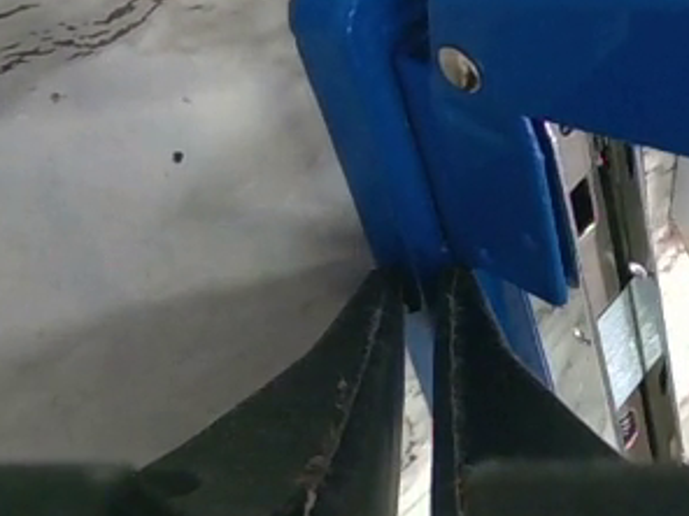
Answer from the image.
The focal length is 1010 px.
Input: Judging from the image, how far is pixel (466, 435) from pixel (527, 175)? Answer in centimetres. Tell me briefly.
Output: Pixel (466, 435) and pixel (527, 175) sit about 4.0 cm from each other.
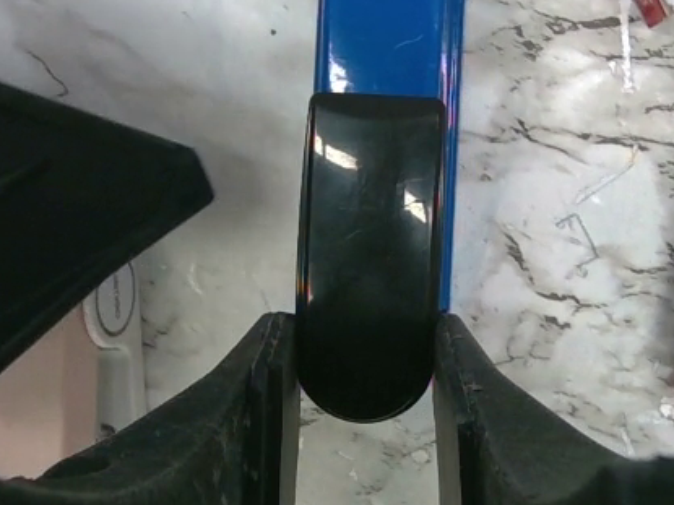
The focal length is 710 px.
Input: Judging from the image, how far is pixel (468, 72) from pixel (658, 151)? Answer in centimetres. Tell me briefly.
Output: Pixel (468, 72) and pixel (658, 151) sit about 5.0 cm from each other.
